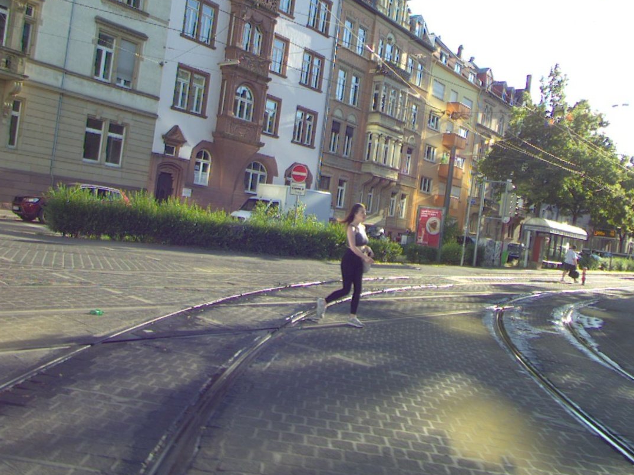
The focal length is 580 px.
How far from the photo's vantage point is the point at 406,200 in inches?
2031

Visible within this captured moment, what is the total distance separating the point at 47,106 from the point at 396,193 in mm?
31001

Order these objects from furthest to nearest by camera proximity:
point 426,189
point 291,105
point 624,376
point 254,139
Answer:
point 426,189, point 291,105, point 254,139, point 624,376

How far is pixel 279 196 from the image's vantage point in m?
32.0

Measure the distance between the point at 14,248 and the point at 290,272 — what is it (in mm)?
6819

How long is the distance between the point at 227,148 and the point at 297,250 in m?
14.9

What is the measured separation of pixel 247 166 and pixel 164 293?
2677 centimetres

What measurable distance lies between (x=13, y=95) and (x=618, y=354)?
2368 centimetres

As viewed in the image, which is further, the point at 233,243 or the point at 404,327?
the point at 233,243

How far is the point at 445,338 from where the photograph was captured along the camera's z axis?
9082 millimetres

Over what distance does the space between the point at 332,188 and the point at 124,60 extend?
18.5 m

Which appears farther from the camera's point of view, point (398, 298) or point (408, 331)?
point (398, 298)

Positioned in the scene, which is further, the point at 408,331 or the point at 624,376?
the point at 408,331

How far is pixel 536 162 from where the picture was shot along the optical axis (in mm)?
48723

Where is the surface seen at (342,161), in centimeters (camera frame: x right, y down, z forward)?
(185, -549, 4322)

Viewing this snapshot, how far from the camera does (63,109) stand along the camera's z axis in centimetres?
2622

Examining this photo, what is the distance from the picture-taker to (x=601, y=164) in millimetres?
46994

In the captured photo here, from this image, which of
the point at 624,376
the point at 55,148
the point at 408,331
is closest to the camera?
the point at 624,376

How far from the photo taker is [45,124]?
83.6 ft

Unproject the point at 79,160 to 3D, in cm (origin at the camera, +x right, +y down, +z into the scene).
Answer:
(-1130, -353, 2711)

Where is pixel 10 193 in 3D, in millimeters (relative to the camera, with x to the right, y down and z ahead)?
(-13244, -1814, 24641)

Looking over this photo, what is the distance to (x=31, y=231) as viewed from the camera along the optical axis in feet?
61.2

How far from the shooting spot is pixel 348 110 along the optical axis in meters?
43.0
